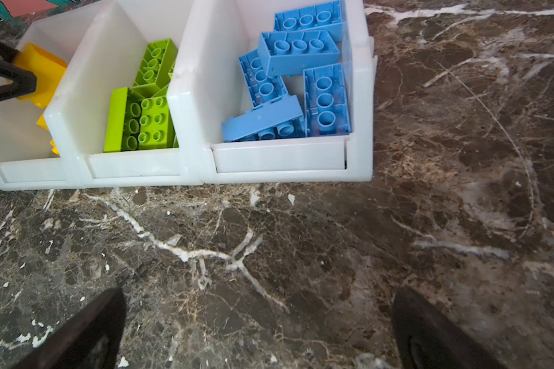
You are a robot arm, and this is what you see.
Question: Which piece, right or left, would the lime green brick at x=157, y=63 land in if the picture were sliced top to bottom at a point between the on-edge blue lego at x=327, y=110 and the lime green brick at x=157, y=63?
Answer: left

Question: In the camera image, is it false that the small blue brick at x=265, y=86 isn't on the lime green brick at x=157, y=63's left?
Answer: no

